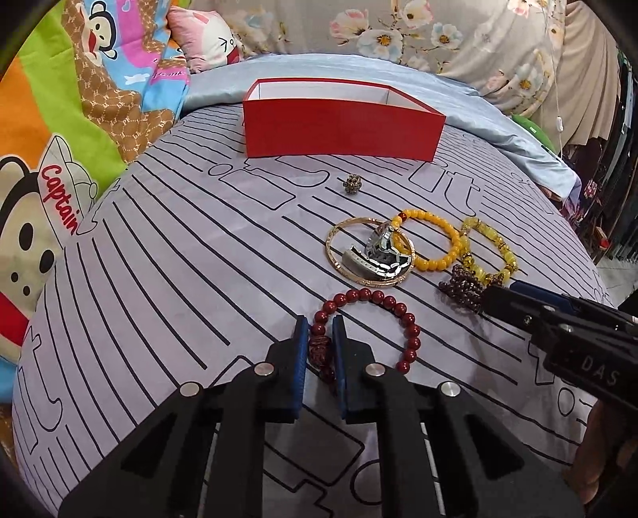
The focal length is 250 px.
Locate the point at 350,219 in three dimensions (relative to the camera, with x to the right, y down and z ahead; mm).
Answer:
(23, -30, 183)

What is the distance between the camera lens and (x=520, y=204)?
0.782 feet

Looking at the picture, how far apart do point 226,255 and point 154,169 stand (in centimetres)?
17.7

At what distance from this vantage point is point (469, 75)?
0.808m

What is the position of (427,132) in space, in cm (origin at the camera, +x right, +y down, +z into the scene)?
(12.6, -14.7, 23.8)

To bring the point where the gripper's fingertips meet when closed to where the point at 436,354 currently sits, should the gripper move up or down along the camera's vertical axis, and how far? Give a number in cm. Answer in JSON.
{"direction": "down", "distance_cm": 1.9}

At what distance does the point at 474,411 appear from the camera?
5.0cm

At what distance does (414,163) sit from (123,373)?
1.089 ft

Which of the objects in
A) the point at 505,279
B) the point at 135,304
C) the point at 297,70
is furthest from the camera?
the point at 297,70

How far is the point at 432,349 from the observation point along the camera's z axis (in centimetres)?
12.2

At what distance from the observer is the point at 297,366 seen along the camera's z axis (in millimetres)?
82

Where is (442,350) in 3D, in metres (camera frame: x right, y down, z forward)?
(0.071, 0.053, 0.121)

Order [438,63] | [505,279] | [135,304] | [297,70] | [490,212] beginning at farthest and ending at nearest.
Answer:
[438,63] > [297,70] > [490,212] > [505,279] > [135,304]

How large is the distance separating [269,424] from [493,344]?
14.0cm

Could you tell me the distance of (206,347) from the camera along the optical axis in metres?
0.115

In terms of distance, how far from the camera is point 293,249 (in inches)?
6.43

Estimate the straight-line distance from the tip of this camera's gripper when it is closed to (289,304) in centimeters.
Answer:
2.0

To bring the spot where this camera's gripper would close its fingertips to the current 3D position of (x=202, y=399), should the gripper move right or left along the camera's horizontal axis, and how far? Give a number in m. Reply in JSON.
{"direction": "left", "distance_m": 0.037}

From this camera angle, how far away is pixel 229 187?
0.663 feet

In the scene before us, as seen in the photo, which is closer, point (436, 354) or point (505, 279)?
point (436, 354)

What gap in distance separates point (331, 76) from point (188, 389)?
670 mm

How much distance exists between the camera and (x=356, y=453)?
0.085 metres

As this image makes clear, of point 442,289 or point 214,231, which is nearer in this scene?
point 442,289

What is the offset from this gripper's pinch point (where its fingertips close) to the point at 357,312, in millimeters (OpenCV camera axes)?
(22, -4, 5)

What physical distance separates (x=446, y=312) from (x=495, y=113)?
107.9 centimetres

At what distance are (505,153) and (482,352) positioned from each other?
0.588 m
